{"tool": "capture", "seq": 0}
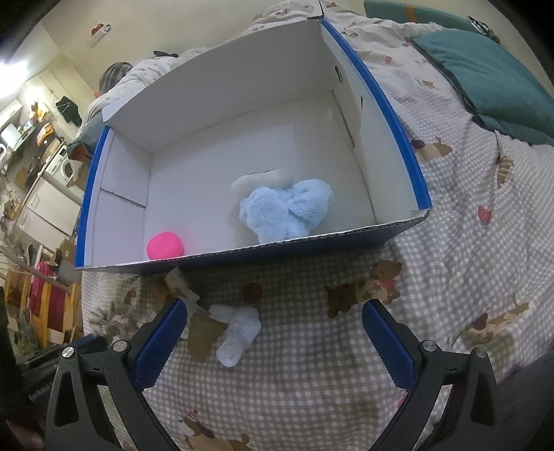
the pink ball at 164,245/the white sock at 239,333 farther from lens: pink ball
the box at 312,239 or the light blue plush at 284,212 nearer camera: box
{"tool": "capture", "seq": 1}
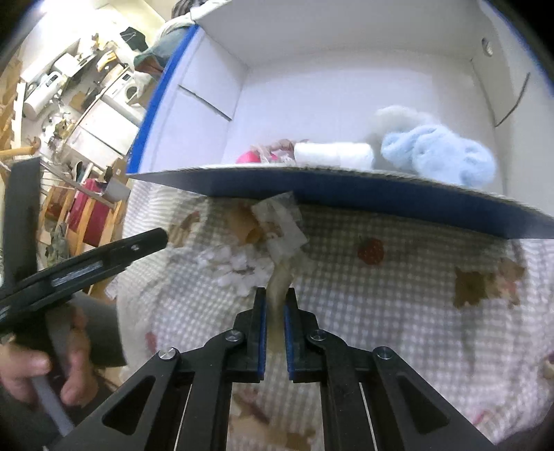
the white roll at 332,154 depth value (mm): 148
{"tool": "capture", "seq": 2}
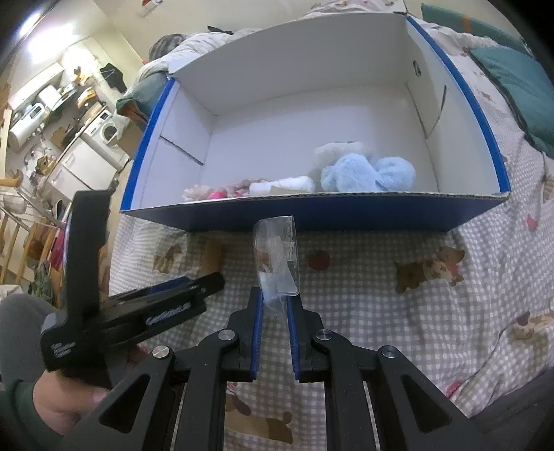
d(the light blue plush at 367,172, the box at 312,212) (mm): 54
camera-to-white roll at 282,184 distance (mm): 207
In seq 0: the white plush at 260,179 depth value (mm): 201
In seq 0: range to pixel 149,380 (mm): 61
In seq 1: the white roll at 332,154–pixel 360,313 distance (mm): 118
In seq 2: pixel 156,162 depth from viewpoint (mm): 230
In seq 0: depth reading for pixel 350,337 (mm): 143
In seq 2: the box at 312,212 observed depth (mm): 142
